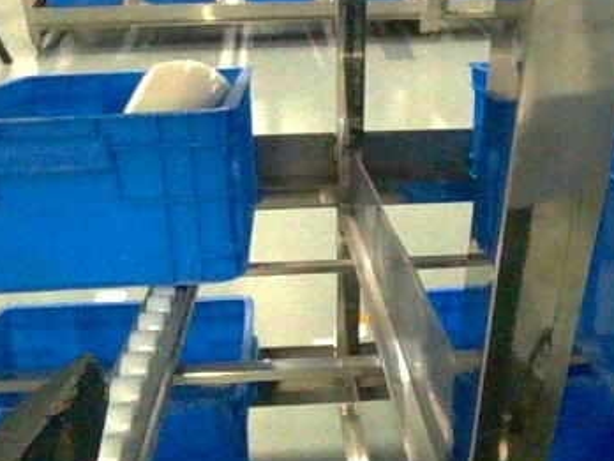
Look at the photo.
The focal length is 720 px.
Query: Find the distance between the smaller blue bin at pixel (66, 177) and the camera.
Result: I'd estimate 62.6 centimeters.
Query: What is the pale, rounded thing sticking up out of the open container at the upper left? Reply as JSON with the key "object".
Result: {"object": "a cream-white rounded item, possibly a roll or bottle"}
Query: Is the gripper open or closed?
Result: Can't tell from this view
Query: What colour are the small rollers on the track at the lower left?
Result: The rollers are white.
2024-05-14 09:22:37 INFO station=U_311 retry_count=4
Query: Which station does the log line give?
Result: U_311
